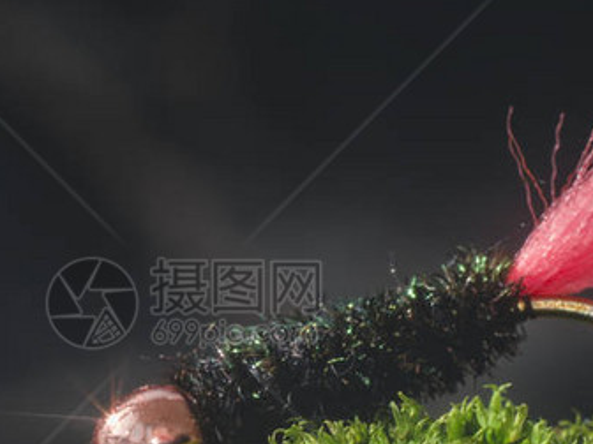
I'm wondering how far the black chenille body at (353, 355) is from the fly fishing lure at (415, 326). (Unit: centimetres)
~0.2 cm.
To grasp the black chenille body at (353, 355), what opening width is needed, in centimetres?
~0.3 cm.
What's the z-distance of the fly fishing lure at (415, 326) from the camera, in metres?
~0.030 m.
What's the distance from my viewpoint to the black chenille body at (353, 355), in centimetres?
~3.0 cm.
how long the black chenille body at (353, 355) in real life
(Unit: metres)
~0.010 m.
